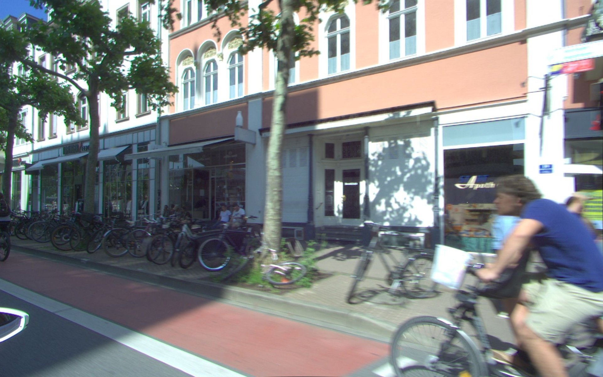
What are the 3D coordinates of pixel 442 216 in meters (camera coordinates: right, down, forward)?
(4.09, 0.62, 8.98)

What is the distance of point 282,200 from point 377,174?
17.0ft

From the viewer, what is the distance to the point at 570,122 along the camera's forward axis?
296 inches

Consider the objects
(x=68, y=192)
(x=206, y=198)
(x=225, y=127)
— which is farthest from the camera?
(x=68, y=192)

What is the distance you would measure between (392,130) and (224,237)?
6.41 m

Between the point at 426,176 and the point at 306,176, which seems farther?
the point at 306,176

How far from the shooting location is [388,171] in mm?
10090

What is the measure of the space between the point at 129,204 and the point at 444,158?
1635 cm

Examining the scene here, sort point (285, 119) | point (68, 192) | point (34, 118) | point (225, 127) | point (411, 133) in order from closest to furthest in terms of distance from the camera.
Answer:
point (285, 119) < point (411, 133) < point (225, 127) < point (68, 192) < point (34, 118)

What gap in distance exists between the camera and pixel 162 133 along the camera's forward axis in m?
15.9

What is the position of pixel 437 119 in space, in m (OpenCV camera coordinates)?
(4.01, -2.12, 9.14)

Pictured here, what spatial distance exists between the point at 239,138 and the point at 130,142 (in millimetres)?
9075

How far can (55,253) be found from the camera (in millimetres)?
8659

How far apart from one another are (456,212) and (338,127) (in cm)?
449

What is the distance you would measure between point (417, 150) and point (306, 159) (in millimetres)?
4008

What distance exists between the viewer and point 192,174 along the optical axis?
14571mm

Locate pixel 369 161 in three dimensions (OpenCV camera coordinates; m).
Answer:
(2.29, -1.05, 10.38)

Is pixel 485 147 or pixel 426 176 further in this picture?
pixel 426 176

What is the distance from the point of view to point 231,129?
13.4 m

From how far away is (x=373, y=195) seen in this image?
10.3 meters

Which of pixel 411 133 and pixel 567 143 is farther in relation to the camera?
pixel 411 133

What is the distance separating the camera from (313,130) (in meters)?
11.0

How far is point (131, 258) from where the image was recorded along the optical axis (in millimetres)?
7969
